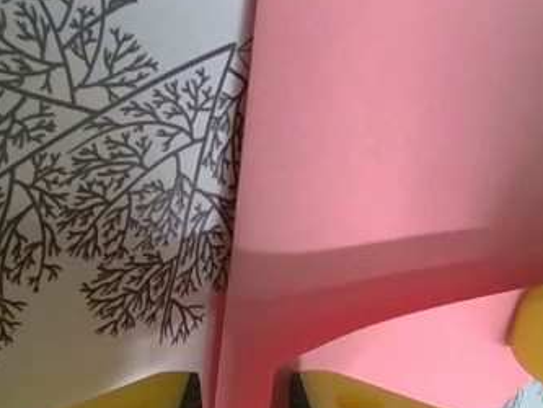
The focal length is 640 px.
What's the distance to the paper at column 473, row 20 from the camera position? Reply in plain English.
The estimated depth of the paper at column 473, row 20 from the camera is 4.7 inches.
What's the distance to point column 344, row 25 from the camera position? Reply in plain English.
The estimated depth of point column 344, row 25 from the camera is 4.0 inches.
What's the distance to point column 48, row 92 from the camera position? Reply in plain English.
The estimated depth of point column 48, row 92 from the camera is 3.1 inches.
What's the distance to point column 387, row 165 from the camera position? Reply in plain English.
The estimated depth of point column 387, row 165 from the camera is 4.5 inches.
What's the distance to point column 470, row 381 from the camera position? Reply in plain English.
The estimated depth of point column 470, row 381 from the camera is 5.9 inches.
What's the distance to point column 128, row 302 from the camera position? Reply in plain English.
The estimated depth of point column 128, row 302 from the camera is 3.8 inches.
